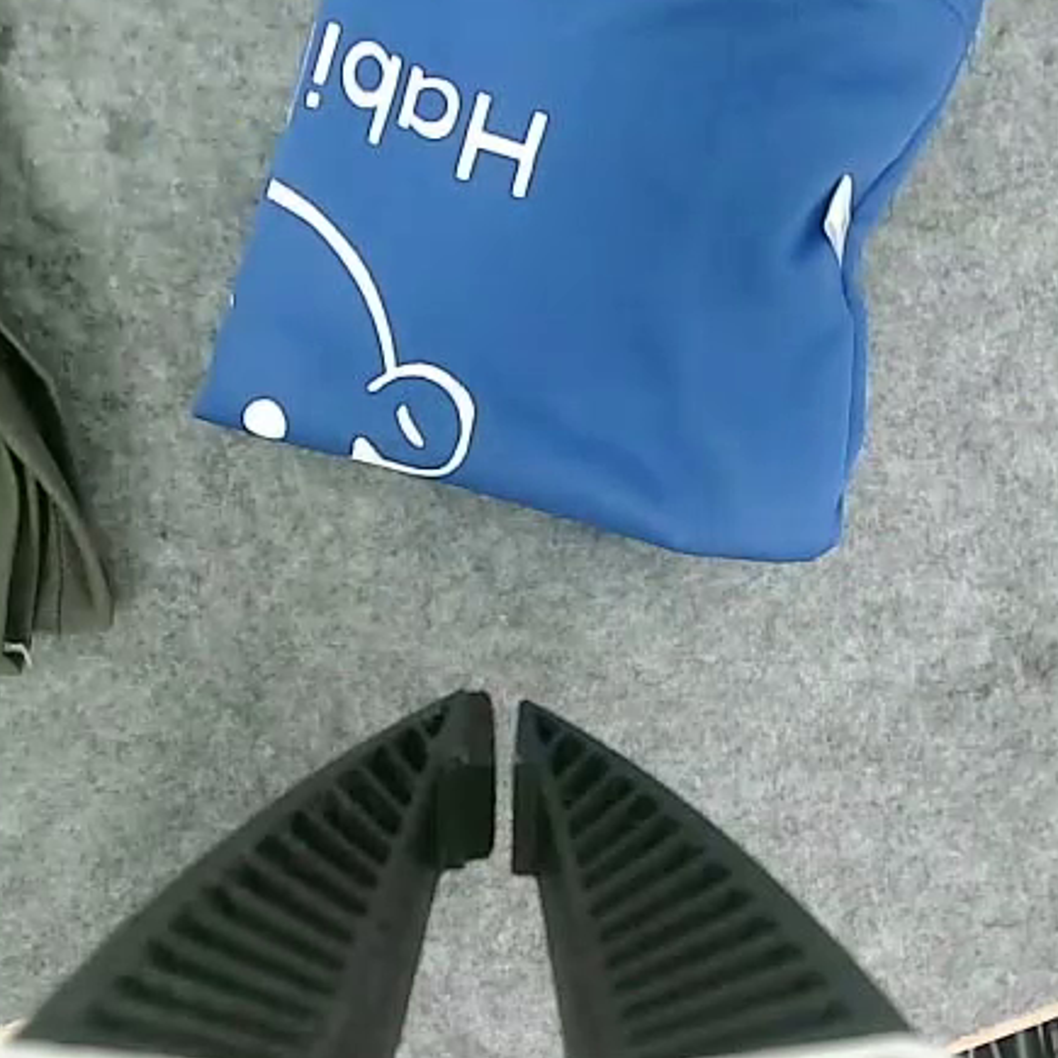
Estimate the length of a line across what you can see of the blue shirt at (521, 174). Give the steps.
Physical size ≈ 13.4 cm
Edges: (293, 113), (857, 265)
Size in pixels = √((857 − 293)² + (265 − 113)²) = 584 px
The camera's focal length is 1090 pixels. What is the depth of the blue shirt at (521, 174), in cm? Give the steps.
Distance from the camera = focal length × physical size / size in pixels = 1090 × 13.4 / 584 = 25.0 cm
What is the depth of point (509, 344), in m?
0.254
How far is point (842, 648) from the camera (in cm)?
29.9
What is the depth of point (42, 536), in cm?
25.5
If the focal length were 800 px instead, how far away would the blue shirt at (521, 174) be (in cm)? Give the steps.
Distance from the camera = focal length × physical size / size in pixels = 800 × 13.4 / 584 = 18.4 cm
